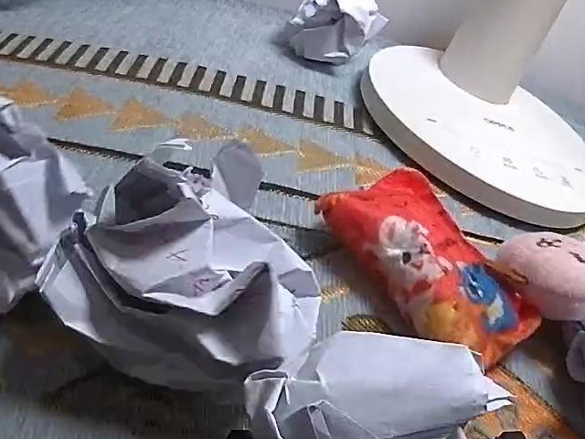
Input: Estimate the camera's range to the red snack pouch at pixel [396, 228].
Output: The camera is 18.1 centimetres from the red snack pouch at pixel [396, 228].
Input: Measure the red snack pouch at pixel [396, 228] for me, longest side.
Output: Estimated 7.3 centimetres.
